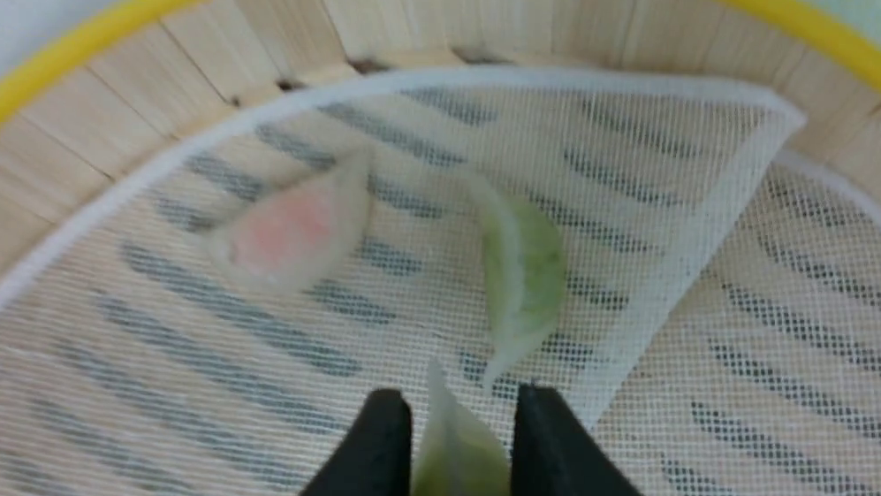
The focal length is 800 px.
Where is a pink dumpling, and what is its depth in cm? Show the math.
Location: (283, 234)
Endpoints: (227, 272), (369, 201)
Span in the image = √((369 - 227)² + (272 - 201)²) = 159 px
True span ≈ 3.9 cm
Depth = focal length · true span / span in the image = 800 · 3.9 / 159 = 19.6 cm
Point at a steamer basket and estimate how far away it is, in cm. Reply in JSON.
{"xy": [424, 3], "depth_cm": 19.3}
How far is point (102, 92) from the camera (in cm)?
18.7
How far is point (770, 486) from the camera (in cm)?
17.5
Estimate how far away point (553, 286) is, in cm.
18.6
